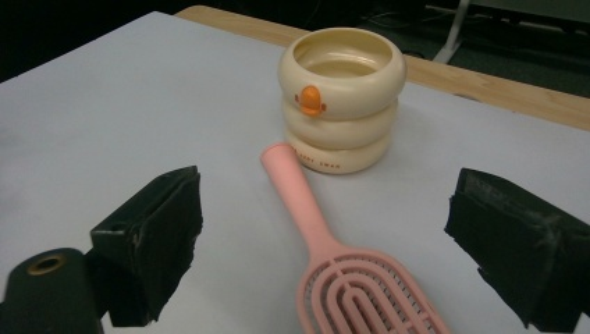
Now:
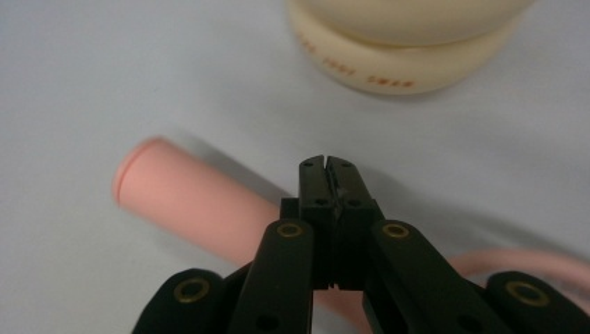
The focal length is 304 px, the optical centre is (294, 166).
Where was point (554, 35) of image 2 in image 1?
[412, 152]
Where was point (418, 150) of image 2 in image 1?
[346, 199]
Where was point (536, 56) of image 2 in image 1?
[404, 160]
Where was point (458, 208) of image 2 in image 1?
[365, 225]
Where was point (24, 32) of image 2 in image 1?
[143, 138]
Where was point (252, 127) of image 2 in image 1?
[263, 186]
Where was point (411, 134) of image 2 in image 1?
[343, 192]
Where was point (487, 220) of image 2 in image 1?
[379, 230]
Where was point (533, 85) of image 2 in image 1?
[402, 172]
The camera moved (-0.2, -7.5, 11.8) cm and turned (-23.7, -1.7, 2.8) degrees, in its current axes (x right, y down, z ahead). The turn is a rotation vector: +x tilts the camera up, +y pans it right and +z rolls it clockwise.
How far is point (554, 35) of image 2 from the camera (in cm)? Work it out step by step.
In image 1: (412, 152)
Lens distortion: small
With the camera's turn undone = (412, 152) rotated by (23.7, 1.7, -2.8) degrees = (433, 7)
Shift in x = 433 − 554 = -121 px
Pixels from centre = 433 − 294 = 139 px
Depth = (focal length × move right − pixels from centre × move ahead) / shift = (304 × (-0.2) − 139 × 11.8) / (-121) = (-60.8 − 1640.2) / (-121) = -1701 / (-121) = 14.1 cm
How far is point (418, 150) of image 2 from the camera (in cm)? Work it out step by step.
In image 1: (346, 199)
Lens distortion: small
With the camera's turn undone = (346, 199) rotated by (23.7, 1.7, -2.8) degrees = (356, 67)
Shift in y = 67 − 150 = -83 px
Pixels from centre = 67 − 166 = -99 px
Depth = (focal length × move down − pixels from centre × move ahead) / shift = (304 × (-7.5) − (-99) × 11.8) / (-83) = (-2280 − (-1168.2)) / (-83) = -1111.8 / (-83) = 13.4 cm
